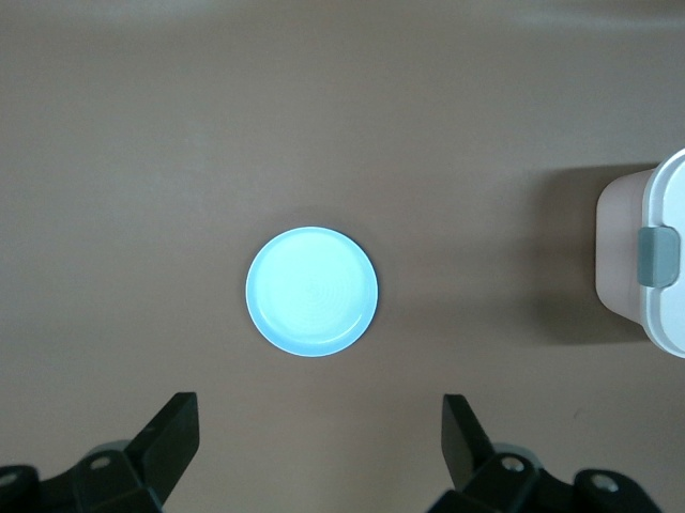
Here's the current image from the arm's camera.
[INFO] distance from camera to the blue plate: 59.6 centimeters
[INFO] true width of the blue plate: 18.5 centimeters
